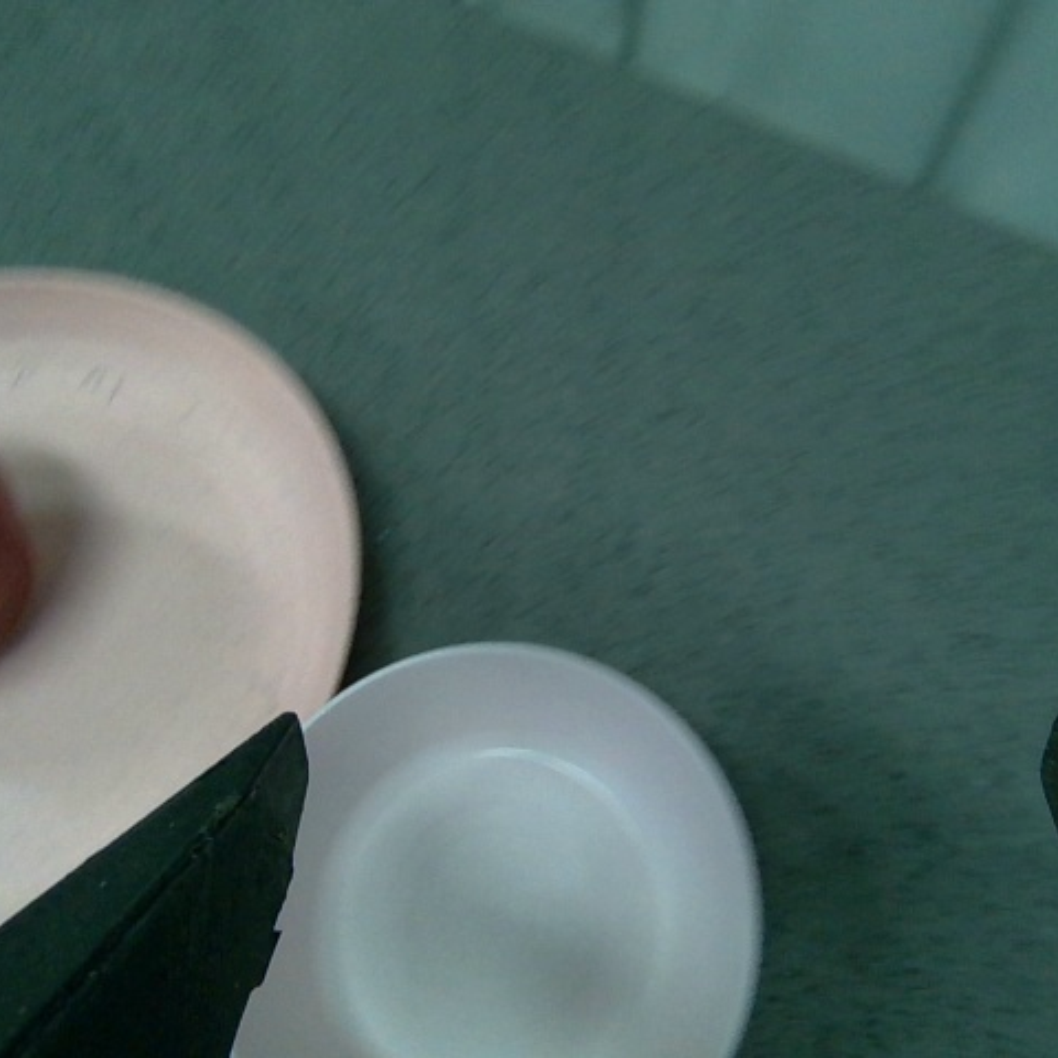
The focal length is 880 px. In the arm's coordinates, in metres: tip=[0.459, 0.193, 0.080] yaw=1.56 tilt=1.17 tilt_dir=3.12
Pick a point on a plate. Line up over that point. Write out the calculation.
Plate: pixel (173, 461)
Where the gripper would land: (587, 999)
Error right in the picture ~ -0.145 m
Error up in the picture ~ 0.156 m
Picture right, in the arm's axes = (cos(yaw), sin(yaw)) = (cos(1.56), sin(1.56)) = (0.011, 1.000)
Picture up, in the arm's axes = (-sin(yaw), cos(yaw)) = (-1.000, 0.011)
Move = error right * picture right + error up * picture up = -0.145 * (0.011, 1.000) + 0.156 * (-1.000, 0.011) = (-0.158, -0.143) m
Target = tip + move = (0.459, 0.193) + (-0.158, -0.143) = (0.301, 0.050) m
Length of the move = sqrt((-0.158)**2 + (-0.143)**2) = 0.213 m
Lined up before moving (within 0.02 m)? 0.213 >= 0.02, so no
